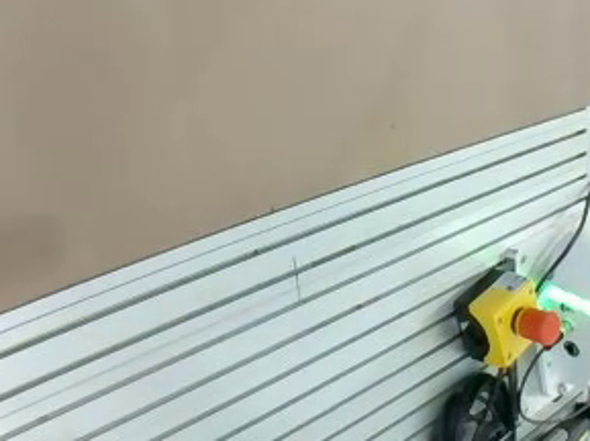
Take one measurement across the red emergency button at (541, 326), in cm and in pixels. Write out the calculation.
Real size ≈ 5.3 cm
Endpoints: (515, 315), (560, 334)
Apparent size = sqrt((560 - 515)^2 + (334 - 315)^2) = 49 px
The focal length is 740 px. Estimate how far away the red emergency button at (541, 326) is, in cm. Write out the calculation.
Distance = focal length * real size / apparent size = 740 * 5.3 / 49 = 80.0 cm
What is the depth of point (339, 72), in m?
0.448
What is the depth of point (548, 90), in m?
0.601
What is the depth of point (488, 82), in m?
0.546
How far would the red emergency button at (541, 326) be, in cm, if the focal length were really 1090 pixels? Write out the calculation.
Distance = focal length * real size / apparent size = 1090 * 5.3 / 49 = 117.9 cm
